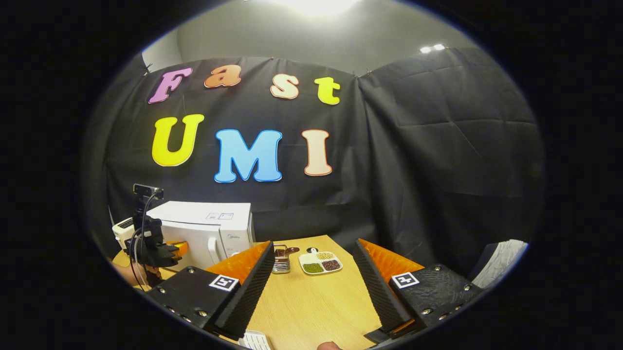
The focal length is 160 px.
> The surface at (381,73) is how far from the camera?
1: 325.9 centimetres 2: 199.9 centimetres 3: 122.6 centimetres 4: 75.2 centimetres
4
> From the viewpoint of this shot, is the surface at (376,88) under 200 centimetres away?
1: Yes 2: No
1
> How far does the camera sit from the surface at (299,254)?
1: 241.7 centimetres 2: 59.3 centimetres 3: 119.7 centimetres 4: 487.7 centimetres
2
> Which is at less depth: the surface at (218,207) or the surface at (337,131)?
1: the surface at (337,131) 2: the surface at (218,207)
2
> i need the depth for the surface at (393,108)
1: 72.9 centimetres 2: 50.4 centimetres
1
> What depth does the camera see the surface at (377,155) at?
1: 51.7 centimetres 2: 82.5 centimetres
2
